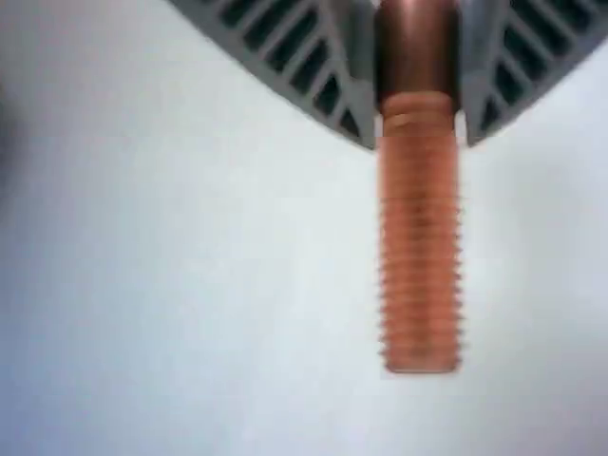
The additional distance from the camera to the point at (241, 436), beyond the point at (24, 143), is 5.5 centimeters.
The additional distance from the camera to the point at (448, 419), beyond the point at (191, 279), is 2.9 centimeters.
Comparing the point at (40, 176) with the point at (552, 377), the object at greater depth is the point at (552, 377).
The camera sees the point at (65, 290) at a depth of 16.4 centimeters.
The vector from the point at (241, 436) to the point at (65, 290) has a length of 10.1 centimeters.
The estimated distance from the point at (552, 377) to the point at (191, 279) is 15.4 centimeters.
